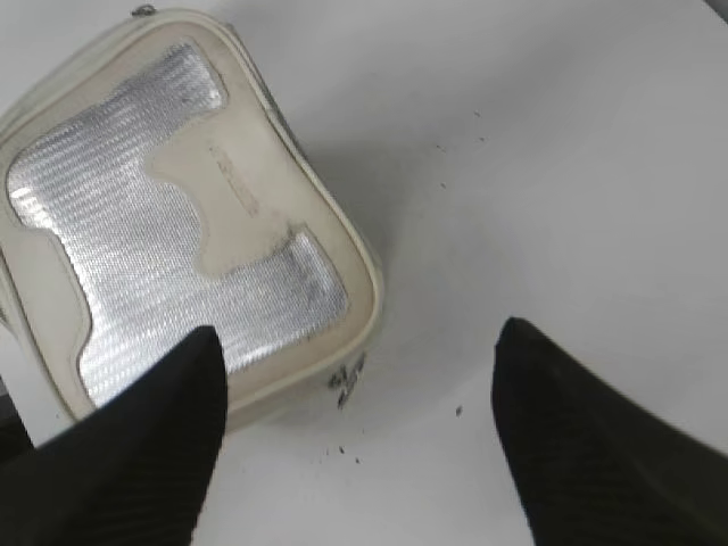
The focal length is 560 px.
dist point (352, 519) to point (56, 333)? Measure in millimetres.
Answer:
201 millimetres
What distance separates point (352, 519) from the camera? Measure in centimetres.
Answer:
33.9 centimetres
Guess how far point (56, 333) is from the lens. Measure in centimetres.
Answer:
24.7 centimetres
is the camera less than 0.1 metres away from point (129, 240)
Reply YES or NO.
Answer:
NO
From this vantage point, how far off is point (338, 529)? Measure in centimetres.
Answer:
33.8 centimetres
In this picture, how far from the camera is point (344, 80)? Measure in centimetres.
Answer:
40.6 centimetres
